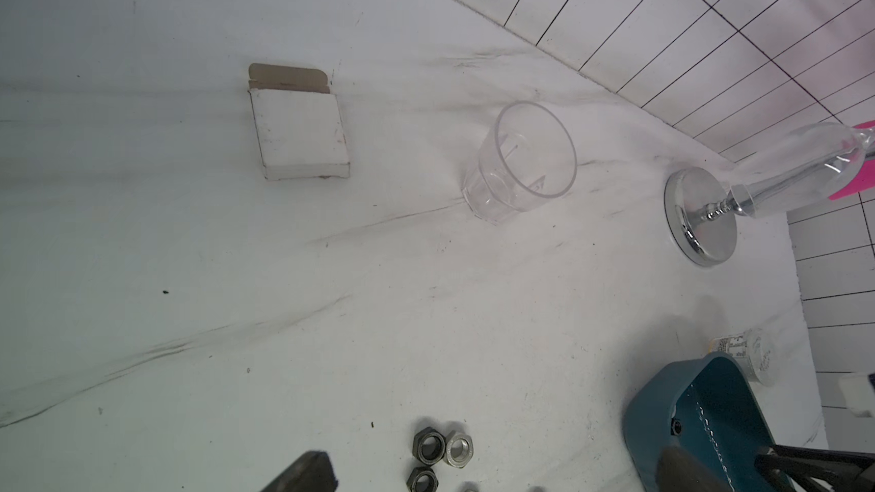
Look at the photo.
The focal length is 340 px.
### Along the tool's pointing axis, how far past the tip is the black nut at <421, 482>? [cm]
10.9 cm

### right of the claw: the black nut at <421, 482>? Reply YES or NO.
NO

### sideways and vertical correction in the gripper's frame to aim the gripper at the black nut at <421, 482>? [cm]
left 4.7 cm / down 17.7 cm

